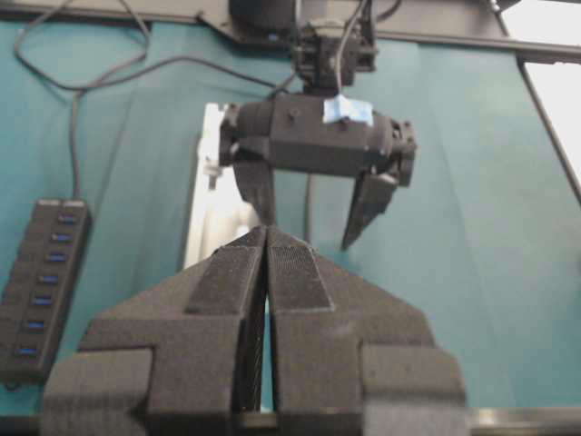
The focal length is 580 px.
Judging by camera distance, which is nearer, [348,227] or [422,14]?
[348,227]

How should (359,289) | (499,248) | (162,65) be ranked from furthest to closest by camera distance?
(162,65)
(499,248)
(359,289)

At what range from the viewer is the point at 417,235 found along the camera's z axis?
52.1 cm

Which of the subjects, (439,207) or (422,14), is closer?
(439,207)

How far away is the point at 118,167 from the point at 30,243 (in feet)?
0.383

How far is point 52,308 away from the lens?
0.436 meters

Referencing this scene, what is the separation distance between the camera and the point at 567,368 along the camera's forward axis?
0.440 metres

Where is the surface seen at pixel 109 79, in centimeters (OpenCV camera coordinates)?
(-19.4, -15.3, 65.7)

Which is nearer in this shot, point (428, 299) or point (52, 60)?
point (428, 299)

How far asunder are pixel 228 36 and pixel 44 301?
1.330 feet

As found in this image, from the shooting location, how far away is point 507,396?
1.376 ft

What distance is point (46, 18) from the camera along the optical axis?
0.727 metres

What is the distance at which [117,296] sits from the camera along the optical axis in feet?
1.495

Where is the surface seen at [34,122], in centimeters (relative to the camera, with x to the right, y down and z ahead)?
(-25.5, -9.6, 59.9)

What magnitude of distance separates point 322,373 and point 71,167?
530 millimetres

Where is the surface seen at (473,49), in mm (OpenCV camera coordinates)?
(251, -215, 751)

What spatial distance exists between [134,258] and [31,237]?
0.289 feet

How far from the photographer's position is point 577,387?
1.410ft

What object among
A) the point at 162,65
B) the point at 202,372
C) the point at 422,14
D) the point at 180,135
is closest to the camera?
the point at 202,372

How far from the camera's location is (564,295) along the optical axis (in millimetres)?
489

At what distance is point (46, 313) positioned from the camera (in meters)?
0.432

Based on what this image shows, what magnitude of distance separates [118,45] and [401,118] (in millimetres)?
353

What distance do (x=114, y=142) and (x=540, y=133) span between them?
18.08 inches
